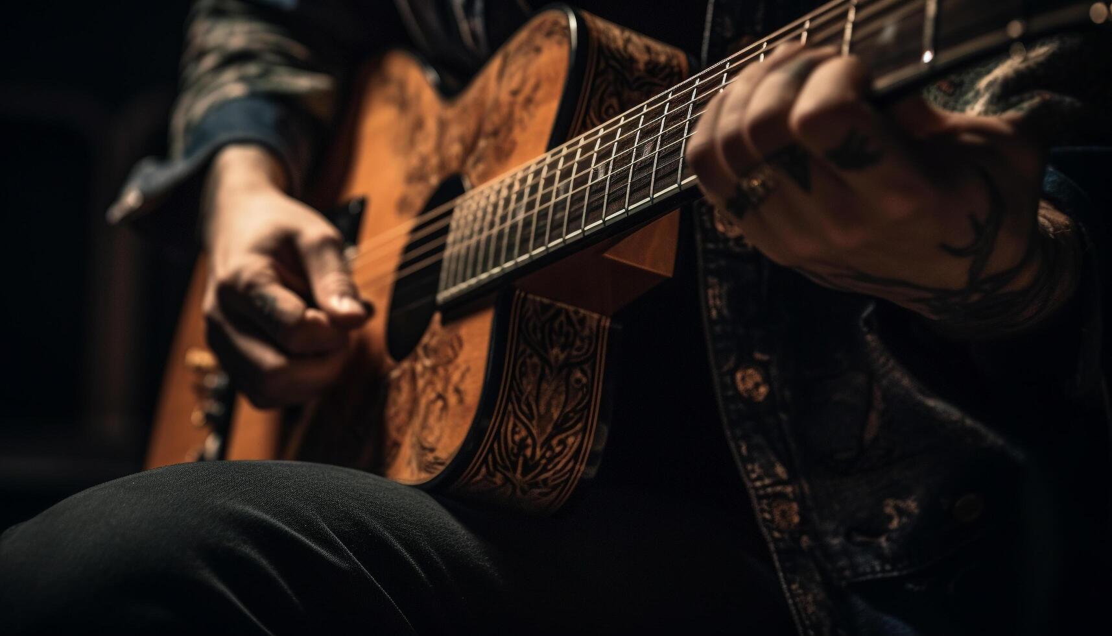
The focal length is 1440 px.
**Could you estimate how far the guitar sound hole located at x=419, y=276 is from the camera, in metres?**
The depth is 0.791 m.

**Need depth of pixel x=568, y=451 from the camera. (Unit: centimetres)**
68.4 cm from the camera.

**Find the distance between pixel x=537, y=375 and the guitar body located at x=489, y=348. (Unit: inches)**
About 1.1 in, straight-line.

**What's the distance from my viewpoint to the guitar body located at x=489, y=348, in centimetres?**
I'd say 69.6 cm.

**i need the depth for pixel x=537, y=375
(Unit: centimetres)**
69.1 cm.

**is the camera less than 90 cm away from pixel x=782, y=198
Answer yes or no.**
yes

